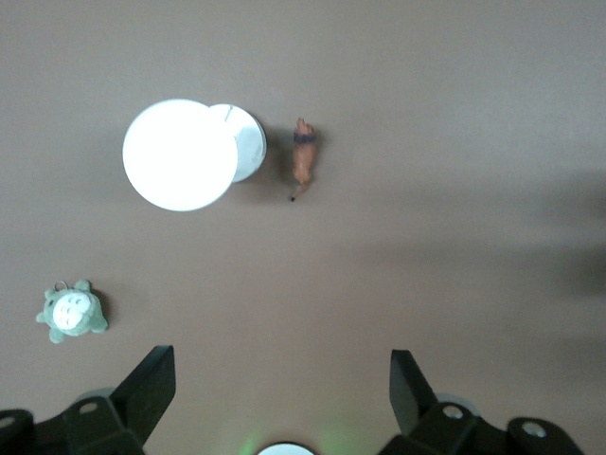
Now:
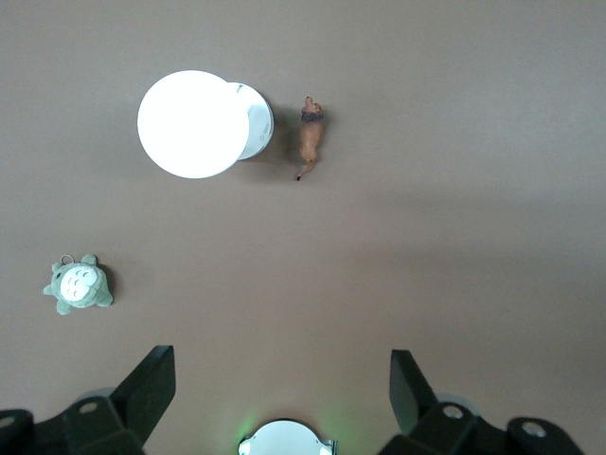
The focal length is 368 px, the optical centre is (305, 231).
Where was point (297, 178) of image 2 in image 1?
[292, 199]
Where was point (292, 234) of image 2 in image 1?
[287, 255]
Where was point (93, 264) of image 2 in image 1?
[86, 290]
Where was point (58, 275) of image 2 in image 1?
[50, 302]
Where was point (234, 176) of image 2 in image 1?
[228, 198]
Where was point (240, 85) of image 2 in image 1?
[229, 109]
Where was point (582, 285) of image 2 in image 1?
[585, 300]
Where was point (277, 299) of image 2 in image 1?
[275, 320]
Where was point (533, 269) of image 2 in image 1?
[534, 285]
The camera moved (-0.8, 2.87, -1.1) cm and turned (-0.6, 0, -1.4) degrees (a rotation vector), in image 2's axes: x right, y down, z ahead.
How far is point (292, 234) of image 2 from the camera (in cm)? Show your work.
Match in image 1: (287, 255)
Lens distortion: small
Corrected for the turn = (287, 255) rotated by (0.6, 0, 1.4) degrees = (286, 251)
Disparity in y = 251 − 234 = 17 px
Pixels from centre = 251 − 231 = 20 px
Depth = (focal length × move down − pixels from centre × move ahead) / disparity = (368 × 2.87 − 20 × (-1.1)) / 17 = (1056.16 − (-22)) / 17 = 1078.16 / 17 = 63.4 cm
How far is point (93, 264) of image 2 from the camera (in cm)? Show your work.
Match in image 1: (86, 290)
Lens distortion: small
Corrected for the turn = (86, 290) rotated by (0.6, 0, 1.4) degrees = (85, 281)
Disparity in y = 281 − 264 = 17 px
Pixels from centre = 281 − 231 = 50 px
Depth = (focal length × move down − pixels from centre × move ahead) / disparity = (368 × 2.87 − 50 × (-1.1)) / 17 = (1056.16 − (-55)) / 17 = 1111.16 / 17 = 65.4 cm
